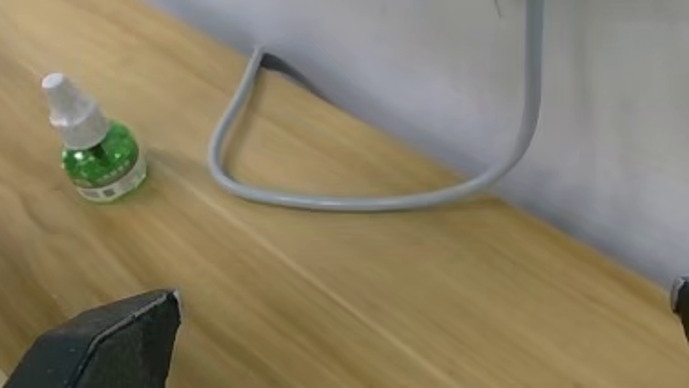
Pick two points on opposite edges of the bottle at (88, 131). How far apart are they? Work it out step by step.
Physical span ≈ 7.9 cm
Endpoints: (60, 74), (121, 196)
Span in the image = √((121 - 60)² + (196 - 74)²) = 136 px
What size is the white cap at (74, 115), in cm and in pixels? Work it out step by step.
Physical span ≈ 4.6 cm
Endpoints: (48, 75), (95, 146)
Span in the image = √((95 - 48)² + (146 - 75)²) = 85 px
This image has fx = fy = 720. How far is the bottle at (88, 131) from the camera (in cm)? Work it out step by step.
Depth = focal length · physical span / span in the image = 720 · 7.9 / 136 = 41.8 cm
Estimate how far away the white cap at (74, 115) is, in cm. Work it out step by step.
Depth = focal length · physical span / span in the image = 720 · 4.6 / 85 = 39.0 cm
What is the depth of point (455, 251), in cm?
36.2
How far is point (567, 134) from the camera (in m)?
0.378
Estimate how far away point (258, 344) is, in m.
0.354
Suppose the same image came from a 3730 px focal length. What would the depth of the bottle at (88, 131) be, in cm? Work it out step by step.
Depth = focal length · physical span / span in the image = 3730 · 7.9 / 136 = 216.7 cm
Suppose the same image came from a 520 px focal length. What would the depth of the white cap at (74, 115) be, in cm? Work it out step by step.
Depth = focal length · physical span / span in the image = 520 · 4.6 / 85 = 28.1 cm
